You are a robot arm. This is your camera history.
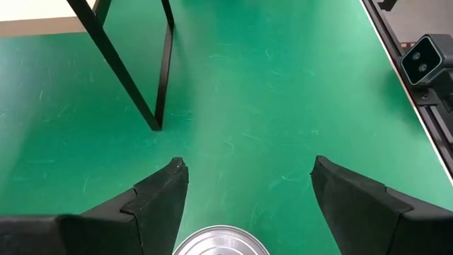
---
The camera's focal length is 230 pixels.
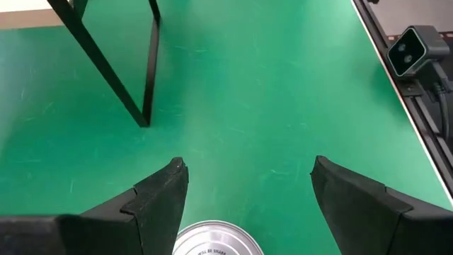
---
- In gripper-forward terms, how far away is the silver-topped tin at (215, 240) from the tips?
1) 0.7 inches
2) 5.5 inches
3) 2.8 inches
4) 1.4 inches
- 4) 1.4 inches
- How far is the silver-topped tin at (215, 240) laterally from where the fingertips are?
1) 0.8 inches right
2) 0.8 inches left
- 2) 0.8 inches left
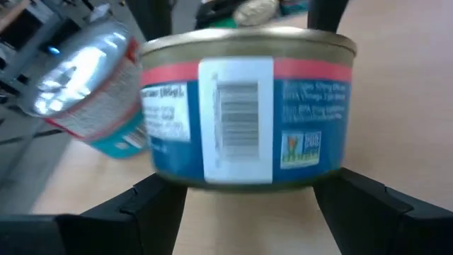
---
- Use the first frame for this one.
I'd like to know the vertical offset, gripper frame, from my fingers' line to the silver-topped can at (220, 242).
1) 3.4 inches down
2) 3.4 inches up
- 1) 3.4 inches down
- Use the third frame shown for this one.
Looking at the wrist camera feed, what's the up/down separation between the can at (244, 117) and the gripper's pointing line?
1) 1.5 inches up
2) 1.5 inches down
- 1) 1.5 inches up
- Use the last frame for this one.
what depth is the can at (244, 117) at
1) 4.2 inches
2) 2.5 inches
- 2) 2.5 inches
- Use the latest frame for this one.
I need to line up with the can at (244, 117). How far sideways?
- 0.2 inches left.
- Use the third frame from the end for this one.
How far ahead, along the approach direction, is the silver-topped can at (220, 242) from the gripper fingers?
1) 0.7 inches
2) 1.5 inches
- 2) 1.5 inches
